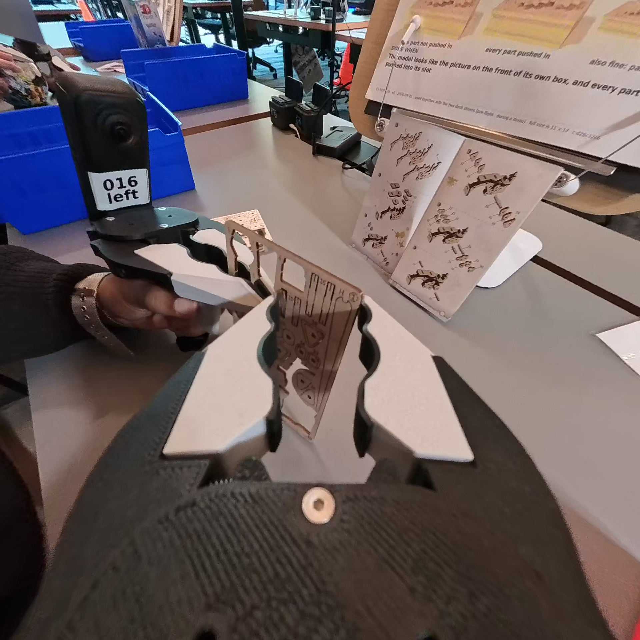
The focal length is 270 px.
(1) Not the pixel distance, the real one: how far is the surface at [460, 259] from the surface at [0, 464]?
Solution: Approximately 507 mm
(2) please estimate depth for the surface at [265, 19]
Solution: Approximately 2183 mm
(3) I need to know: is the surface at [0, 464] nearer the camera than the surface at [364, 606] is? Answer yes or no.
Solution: No
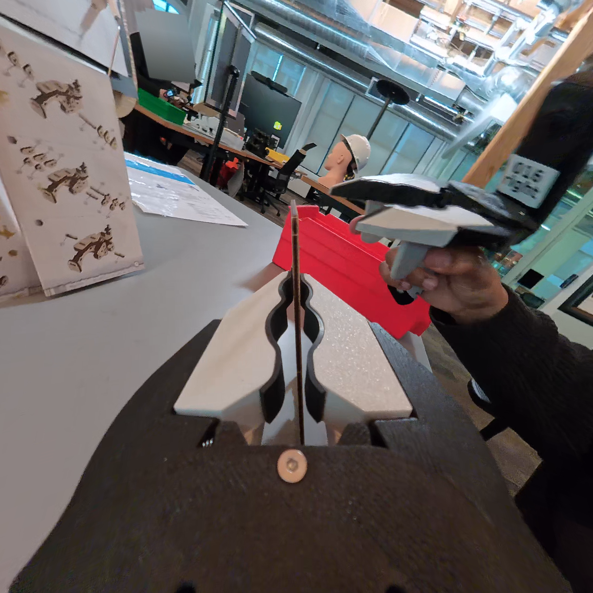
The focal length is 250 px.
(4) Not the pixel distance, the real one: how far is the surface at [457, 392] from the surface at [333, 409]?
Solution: Approximately 2417 mm
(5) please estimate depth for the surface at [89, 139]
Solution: Approximately 197 mm
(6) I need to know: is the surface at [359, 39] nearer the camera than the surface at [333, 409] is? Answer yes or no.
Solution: No
